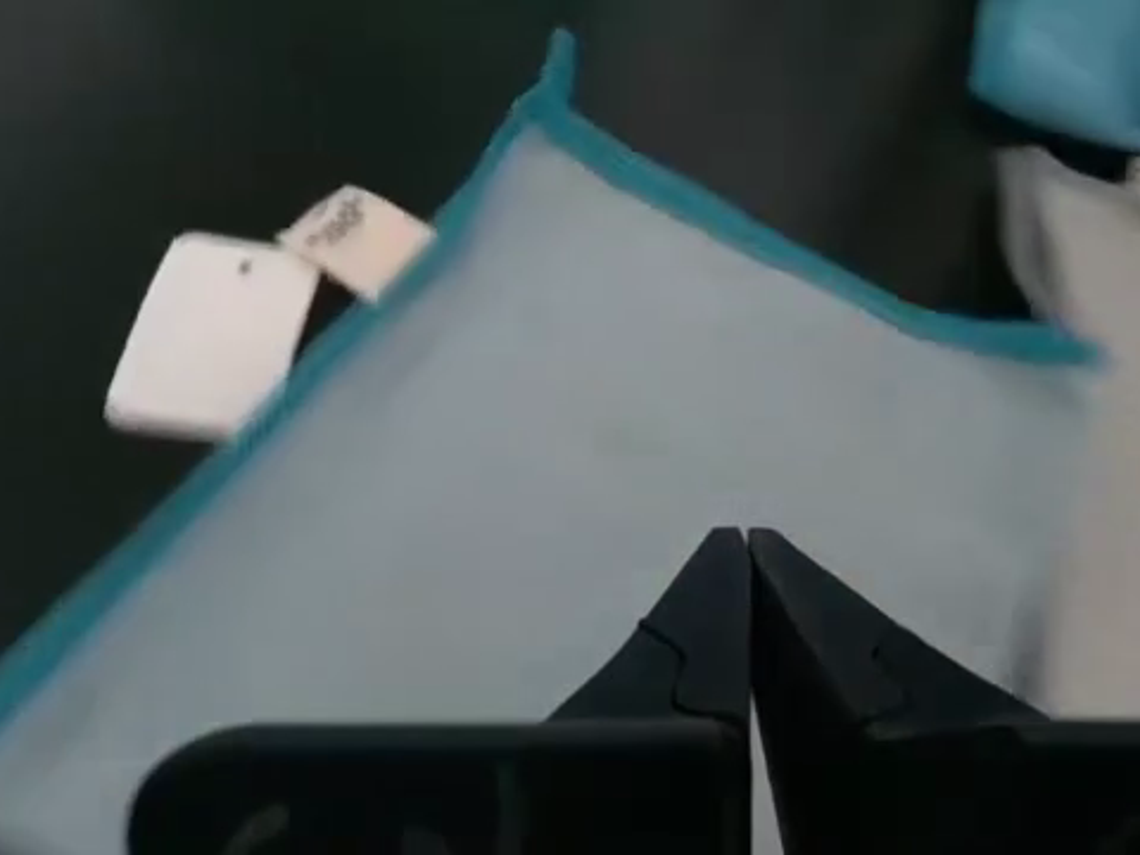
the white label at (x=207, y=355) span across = 37 mm
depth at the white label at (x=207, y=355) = 175 mm
